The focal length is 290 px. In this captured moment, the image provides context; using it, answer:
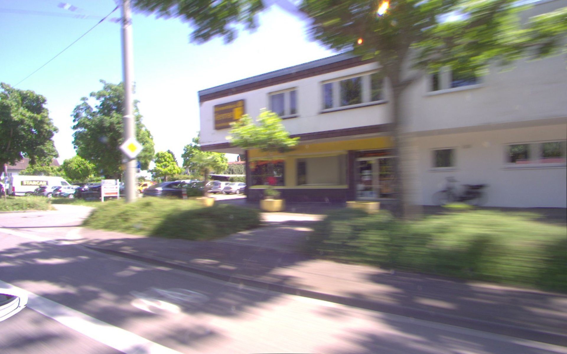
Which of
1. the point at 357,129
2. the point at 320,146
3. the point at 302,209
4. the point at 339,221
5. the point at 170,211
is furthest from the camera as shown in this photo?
the point at 320,146

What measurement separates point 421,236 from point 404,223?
28.6 inches

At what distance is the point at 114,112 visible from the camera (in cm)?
2321

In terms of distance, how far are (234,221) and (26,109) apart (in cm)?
2368

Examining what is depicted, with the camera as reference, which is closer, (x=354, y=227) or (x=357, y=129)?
(x=354, y=227)

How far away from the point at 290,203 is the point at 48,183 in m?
35.4

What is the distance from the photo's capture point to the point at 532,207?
11.3 metres

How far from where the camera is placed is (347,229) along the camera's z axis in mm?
5506

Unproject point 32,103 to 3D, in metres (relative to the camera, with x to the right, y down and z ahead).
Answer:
(-18.94, -5.75, 21.89)

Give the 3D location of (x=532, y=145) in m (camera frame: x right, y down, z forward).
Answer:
(9.76, -1.39, 11.37)

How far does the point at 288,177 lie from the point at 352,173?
22.7 feet

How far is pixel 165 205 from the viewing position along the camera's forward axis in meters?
9.65

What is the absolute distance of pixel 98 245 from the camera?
7.42 metres

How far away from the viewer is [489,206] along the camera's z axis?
11995 mm

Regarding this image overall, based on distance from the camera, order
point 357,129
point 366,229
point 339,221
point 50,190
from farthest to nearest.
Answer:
1. point 50,190
2. point 357,129
3. point 339,221
4. point 366,229

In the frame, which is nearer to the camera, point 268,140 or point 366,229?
point 366,229

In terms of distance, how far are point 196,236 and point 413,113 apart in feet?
31.1

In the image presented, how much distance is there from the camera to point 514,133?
11517 mm

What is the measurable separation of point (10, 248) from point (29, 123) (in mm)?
16223

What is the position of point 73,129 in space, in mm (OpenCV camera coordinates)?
(-16812, -4116, 23223)

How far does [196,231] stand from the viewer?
7861 millimetres

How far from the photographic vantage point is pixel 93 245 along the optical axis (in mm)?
7523

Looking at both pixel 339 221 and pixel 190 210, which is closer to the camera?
pixel 339 221
